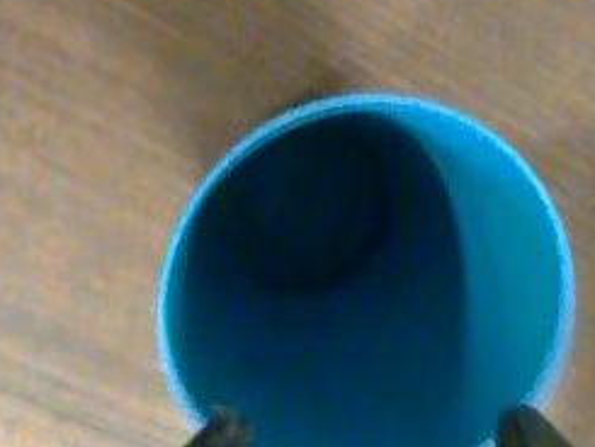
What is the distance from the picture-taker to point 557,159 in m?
0.345

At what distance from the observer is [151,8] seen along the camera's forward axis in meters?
0.320

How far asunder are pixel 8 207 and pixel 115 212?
0.041 meters

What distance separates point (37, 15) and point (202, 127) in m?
0.077

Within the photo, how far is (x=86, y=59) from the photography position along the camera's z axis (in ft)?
1.056

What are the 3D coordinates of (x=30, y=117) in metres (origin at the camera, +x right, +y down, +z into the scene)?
(-0.105, -0.043, 0.324)

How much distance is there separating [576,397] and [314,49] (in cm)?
20.2

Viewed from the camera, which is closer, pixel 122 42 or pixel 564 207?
pixel 122 42

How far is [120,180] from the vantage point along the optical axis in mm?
331

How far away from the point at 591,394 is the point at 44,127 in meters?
0.271

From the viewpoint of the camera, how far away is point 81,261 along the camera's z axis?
336mm

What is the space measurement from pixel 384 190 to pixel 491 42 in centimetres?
8.0

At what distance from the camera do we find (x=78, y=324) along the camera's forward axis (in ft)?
1.117

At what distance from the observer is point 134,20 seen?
1.052 feet

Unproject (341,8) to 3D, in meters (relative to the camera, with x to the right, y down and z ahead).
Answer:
(0.019, -0.090, 0.326)

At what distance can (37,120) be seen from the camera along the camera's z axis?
0.325m

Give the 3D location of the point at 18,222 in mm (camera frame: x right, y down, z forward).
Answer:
(-111, -1, 331)

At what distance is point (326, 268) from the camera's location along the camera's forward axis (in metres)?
0.342
